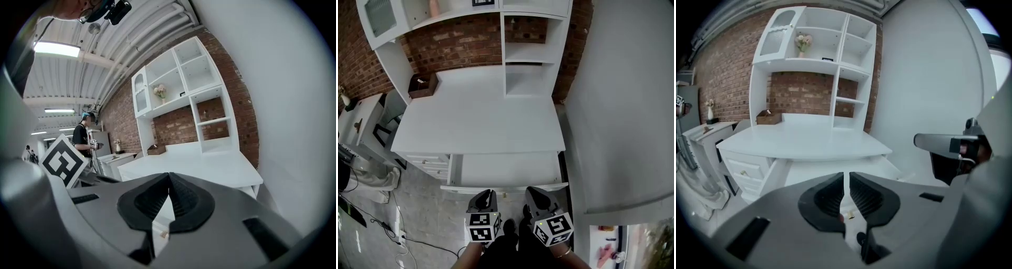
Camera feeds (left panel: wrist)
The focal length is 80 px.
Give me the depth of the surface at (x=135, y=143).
157.9 cm.

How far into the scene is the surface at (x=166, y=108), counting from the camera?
85.1 cm.

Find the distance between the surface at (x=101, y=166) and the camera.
189.2 cm.

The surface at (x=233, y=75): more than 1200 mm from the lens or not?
No.

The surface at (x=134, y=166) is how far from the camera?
66.1 cm.

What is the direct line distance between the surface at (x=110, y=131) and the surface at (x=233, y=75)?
325.1 cm.

